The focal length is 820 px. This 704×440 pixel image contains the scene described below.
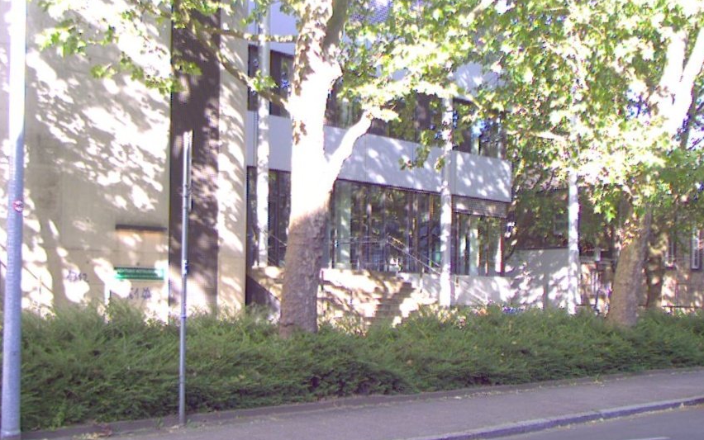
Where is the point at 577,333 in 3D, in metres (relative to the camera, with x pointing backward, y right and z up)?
(-16.02, 4.33, -2.11)

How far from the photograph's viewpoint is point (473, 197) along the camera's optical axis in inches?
1335

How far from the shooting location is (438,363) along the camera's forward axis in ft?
41.4

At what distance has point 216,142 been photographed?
19.4 m

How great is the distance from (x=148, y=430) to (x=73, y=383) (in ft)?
3.16

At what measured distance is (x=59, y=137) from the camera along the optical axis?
1669cm

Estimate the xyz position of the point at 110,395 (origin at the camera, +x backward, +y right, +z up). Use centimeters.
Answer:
(-878, -267, -187)

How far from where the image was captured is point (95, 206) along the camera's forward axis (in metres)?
17.2

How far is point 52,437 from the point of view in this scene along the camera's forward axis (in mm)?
7981

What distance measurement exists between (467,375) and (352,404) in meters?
2.87

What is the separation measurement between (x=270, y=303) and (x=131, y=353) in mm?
3610

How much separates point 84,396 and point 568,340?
9680mm

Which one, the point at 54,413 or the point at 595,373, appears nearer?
the point at 54,413

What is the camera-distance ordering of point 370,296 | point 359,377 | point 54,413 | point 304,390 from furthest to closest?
point 370,296 > point 359,377 > point 304,390 > point 54,413

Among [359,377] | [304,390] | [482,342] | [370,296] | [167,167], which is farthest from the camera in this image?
[370,296]

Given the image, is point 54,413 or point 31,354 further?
point 31,354

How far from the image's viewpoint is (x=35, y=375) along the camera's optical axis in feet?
28.4

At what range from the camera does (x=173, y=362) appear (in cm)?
942

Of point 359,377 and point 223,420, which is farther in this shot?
point 359,377

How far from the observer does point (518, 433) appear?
9997 millimetres

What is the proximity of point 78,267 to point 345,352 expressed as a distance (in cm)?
802

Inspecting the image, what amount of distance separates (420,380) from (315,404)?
2.26 meters

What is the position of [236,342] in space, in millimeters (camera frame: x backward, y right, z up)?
(-10546, -1510, -1529)
